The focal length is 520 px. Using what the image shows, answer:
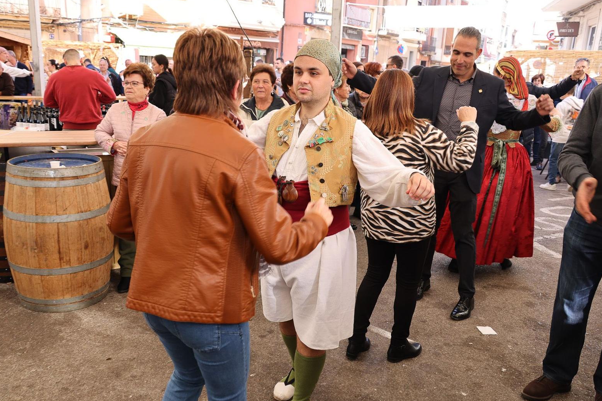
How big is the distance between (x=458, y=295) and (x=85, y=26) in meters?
18.5

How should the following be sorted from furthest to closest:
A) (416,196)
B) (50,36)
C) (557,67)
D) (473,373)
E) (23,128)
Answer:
(50,36) → (557,67) → (23,128) → (473,373) → (416,196)

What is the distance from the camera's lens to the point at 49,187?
3421 millimetres

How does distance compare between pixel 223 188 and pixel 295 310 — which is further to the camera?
pixel 295 310

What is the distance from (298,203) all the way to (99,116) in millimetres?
4282

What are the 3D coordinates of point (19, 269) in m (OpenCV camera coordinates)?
(-1.99, 0.49, 3.57)

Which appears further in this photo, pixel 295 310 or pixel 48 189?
pixel 48 189

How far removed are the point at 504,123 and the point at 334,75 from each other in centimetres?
205

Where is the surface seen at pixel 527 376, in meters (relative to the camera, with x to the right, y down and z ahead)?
(1.38, 1.07, 3.17)

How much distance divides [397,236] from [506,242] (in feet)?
7.42

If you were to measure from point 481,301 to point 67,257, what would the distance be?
3.23 m

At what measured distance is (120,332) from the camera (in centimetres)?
341

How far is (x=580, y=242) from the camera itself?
9.05 feet

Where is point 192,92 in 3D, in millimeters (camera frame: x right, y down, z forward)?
(-327, -326, 1546)

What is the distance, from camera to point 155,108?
415 centimetres

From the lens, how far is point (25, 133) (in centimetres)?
437

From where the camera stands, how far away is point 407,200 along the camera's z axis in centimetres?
218

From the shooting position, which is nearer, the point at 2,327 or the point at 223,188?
the point at 223,188

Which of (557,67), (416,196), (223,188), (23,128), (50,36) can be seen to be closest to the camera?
(223,188)

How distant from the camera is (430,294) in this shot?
4.33 m

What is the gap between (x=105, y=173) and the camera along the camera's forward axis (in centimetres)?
412

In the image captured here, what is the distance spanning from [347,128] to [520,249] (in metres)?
3.19

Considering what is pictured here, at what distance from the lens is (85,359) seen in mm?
3067
